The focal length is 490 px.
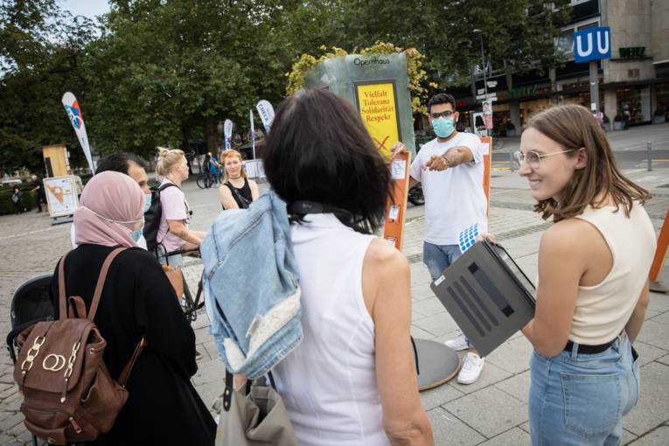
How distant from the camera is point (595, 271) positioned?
1.43 metres

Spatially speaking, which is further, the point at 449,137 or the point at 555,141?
the point at 449,137

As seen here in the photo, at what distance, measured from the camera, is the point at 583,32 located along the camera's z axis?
50.3ft

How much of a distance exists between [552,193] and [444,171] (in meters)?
1.99

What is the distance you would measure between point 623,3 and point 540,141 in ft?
128

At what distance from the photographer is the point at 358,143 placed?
1.25 meters

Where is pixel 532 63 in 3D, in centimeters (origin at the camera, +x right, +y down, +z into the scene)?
(1332, -1075, 3275)

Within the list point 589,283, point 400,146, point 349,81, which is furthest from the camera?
point 349,81

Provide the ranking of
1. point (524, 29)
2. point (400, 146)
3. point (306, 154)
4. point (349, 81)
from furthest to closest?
point (524, 29) → point (349, 81) → point (400, 146) → point (306, 154)

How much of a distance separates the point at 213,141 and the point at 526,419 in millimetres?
31914

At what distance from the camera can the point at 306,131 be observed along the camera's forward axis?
4.04ft

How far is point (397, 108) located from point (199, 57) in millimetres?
26306

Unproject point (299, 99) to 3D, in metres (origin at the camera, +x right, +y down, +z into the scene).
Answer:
(-0.09, -0.33, 1.29)

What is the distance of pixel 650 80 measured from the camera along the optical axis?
33.5 metres

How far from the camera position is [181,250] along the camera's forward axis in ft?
14.6

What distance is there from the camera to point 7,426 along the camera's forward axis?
354cm

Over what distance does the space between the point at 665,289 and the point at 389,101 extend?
328cm

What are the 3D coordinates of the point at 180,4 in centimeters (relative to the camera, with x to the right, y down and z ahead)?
(-900, -1276, 2842)

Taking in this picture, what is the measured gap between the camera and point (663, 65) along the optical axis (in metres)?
34.1

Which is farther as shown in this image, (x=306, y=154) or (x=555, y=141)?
(x=555, y=141)

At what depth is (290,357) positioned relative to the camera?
130 centimetres

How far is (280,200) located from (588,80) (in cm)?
3745

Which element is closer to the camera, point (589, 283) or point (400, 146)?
point (589, 283)
